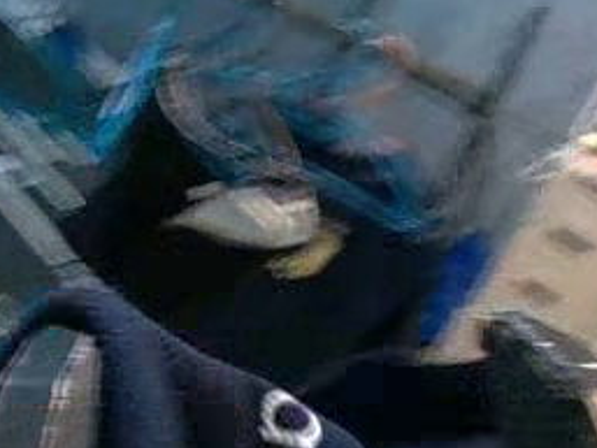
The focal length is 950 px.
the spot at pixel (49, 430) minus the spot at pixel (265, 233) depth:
-35.5 inches.
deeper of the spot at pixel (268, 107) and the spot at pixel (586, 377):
The spot at pixel (268, 107).
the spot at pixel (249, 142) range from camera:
38.7 inches.
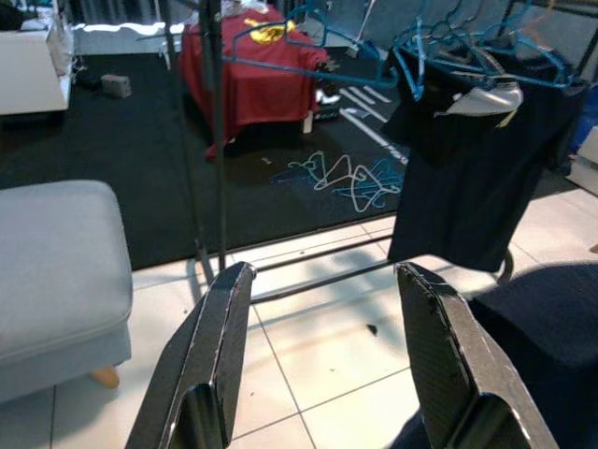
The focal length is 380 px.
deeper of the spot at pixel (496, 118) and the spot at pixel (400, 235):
The spot at pixel (400, 235).
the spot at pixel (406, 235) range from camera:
45.8 inches.
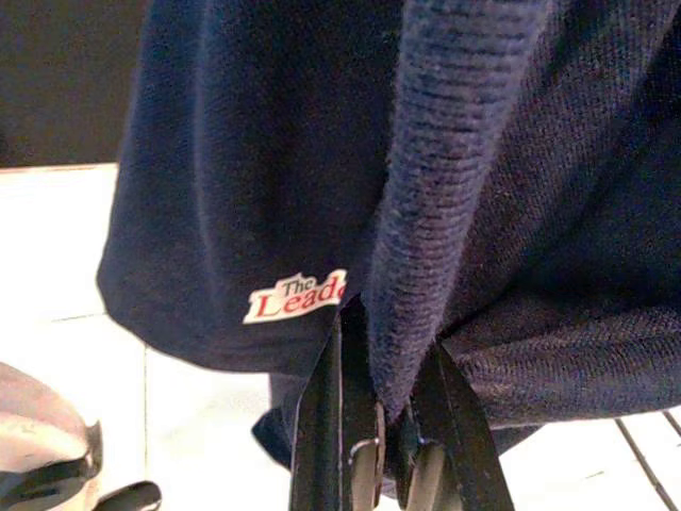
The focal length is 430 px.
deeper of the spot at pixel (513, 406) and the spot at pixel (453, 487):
The spot at pixel (513, 406).
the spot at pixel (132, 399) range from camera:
30.1 inches.
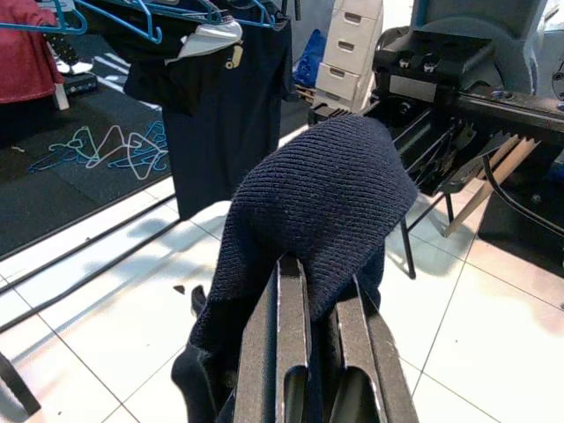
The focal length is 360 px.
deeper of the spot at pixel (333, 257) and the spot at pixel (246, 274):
The spot at pixel (246, 274).
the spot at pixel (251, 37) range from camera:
35.0 inches.
